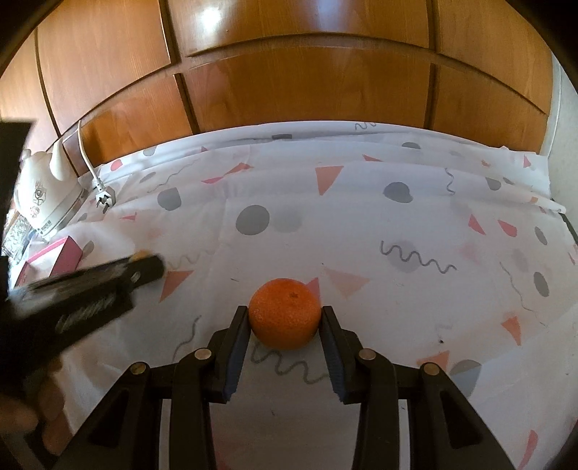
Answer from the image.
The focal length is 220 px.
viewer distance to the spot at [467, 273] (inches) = 5.2
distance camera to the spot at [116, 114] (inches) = 10.3
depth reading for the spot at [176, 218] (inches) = 7.9
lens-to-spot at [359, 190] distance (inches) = 7.5
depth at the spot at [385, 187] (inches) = 7.4
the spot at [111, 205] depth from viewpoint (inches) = 10.3
